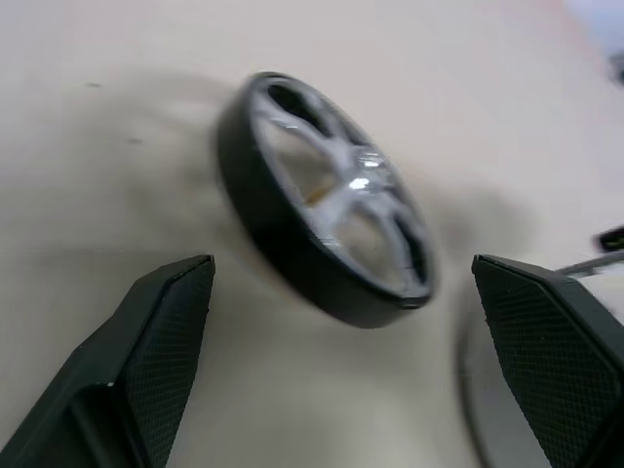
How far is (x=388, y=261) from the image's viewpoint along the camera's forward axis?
0.502 ft

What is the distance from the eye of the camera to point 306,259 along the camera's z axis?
95 millimetres

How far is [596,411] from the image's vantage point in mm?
59

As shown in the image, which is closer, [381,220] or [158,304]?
[158,304]

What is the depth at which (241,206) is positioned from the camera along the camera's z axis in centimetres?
9.9

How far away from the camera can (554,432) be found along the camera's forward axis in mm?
68

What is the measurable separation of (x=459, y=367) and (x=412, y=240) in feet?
0.177

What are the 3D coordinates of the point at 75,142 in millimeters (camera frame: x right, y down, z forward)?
(-67, -26, 108)

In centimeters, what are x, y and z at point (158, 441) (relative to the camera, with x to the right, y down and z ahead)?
(-2.7, 3.6, 6.7)

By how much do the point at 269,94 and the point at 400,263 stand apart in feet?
0.230

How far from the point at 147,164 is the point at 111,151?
10mm

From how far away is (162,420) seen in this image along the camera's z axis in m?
0.068

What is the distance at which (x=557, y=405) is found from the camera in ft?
0.220

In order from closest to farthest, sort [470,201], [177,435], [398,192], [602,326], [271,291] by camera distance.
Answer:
[602,326] → [177,435] → [271,291] → [398,192] → [470,201]

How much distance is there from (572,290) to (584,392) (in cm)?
2.0

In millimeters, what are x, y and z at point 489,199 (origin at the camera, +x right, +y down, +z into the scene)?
(99, -20, 210)

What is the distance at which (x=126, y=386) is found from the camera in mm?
56

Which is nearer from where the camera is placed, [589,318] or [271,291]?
[589,318]

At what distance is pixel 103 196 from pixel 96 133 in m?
0.022

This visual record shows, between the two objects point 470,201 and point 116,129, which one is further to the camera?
point 470,201

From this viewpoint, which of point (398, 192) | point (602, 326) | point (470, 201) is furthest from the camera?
point (470, 201)

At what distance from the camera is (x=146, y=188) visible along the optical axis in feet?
0.363
